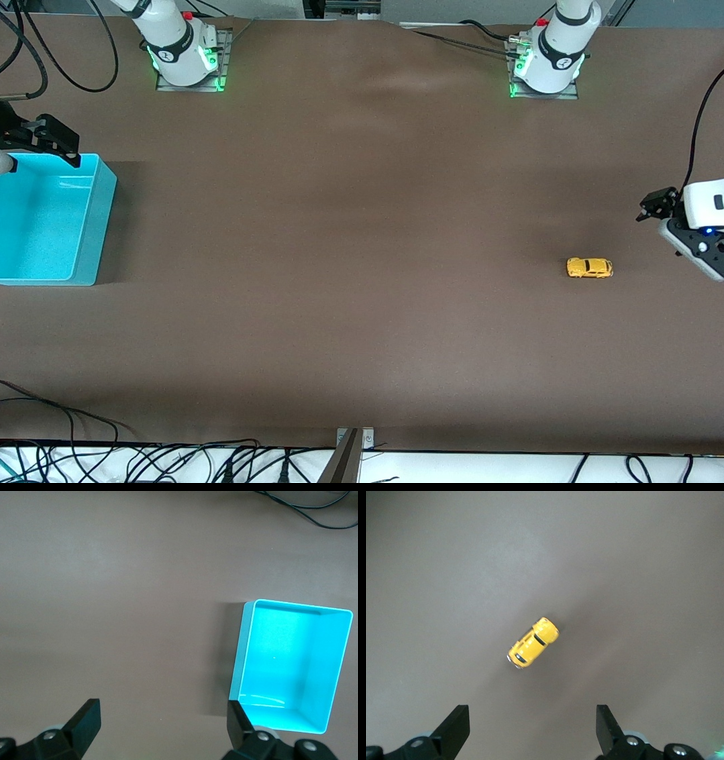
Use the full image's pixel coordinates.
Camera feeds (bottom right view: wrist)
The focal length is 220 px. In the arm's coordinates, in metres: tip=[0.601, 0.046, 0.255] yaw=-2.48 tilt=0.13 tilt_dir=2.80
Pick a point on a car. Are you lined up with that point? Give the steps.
Car: at (532, 643)
Going straight down, the gripper lands at: (532, 636)
Gap right in the picture ≈ 0.001 m
Gap up in the picture ≈ -0.011 m
Picture right, in the arm's axes = (cos(yaw), sin(yaw)) = (cos(-2.48), sin(-2.48)) = (-0.789, -0.614)
Picture up, in the arm's axes = (-sin(yaw), cos(yaw)) = (0.614, -0.789)
Move = gap right × picture right + gap up × picture up = 0.001 × (-0.789, -0.614) + (-0.011) × (0.614, -0.789) = (-0.008, 0.008) m
New position = tip + move = (0.601, 0.046) + (-0.008, 0.008) = (0.593, 0.054) m
Distance to move = √((-0.008)² + 0.008²) = 0.011 m
Lined up (within 0.02 m)? 0.011 < 0.02, so yes
